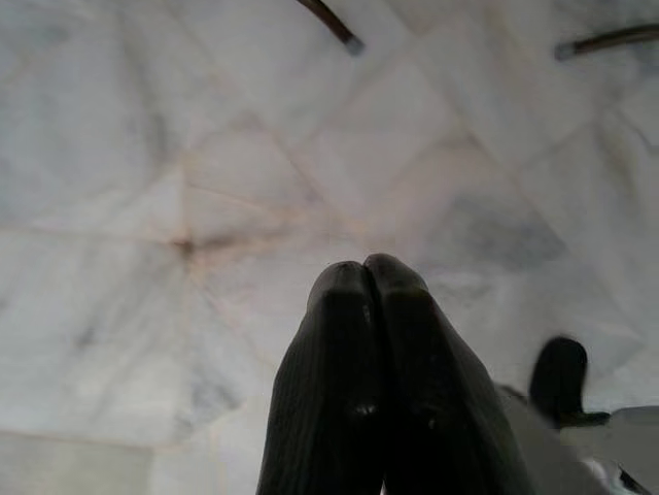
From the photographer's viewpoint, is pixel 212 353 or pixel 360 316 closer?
pixel 360 316

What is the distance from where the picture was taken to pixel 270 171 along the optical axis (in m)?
0.665

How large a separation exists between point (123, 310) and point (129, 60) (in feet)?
1.621

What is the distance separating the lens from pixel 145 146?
2.423ft

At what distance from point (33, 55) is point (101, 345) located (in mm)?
618

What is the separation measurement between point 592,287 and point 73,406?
800mm

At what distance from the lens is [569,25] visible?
77.7cm

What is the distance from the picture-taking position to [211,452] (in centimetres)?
61.4

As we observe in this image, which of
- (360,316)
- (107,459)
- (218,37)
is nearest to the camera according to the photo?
(360,316)

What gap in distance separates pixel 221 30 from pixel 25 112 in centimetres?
42.8

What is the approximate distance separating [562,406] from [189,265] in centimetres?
58.4

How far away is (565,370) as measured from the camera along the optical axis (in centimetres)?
59.1

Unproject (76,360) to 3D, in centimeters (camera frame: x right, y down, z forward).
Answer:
(-39.7, 17.7, 64.3)

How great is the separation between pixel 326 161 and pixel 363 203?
0.090m

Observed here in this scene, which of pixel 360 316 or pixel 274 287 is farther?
pixel 274 287

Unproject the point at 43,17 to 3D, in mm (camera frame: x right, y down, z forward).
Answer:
(-582, -462, 835)

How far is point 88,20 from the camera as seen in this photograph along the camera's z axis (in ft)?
2.720

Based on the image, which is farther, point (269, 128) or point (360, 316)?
point (269, 128)

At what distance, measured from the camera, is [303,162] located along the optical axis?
0.663 m

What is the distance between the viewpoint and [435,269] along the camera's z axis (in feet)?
2.059

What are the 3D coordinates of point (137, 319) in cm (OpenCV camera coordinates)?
(-30.4, 11.3, 64.7)

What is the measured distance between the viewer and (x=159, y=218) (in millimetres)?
676

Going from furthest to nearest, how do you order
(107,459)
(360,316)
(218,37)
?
(218,37) → (107,459) → (360,316)
